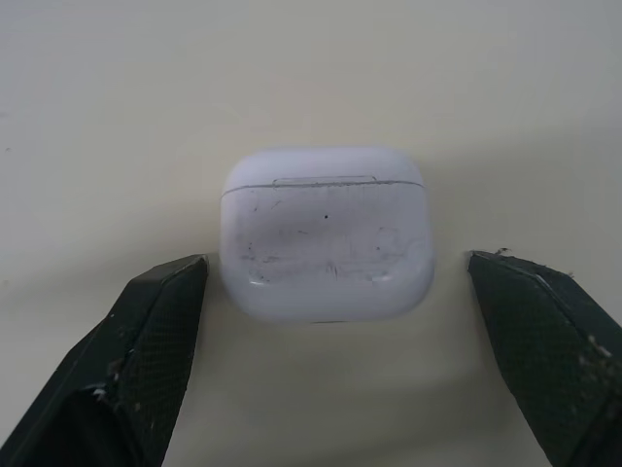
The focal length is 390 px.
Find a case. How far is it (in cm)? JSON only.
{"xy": [327, 234], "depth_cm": 8.6}
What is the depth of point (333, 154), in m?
0.098
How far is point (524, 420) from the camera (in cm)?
8.7
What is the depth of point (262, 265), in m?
0.085
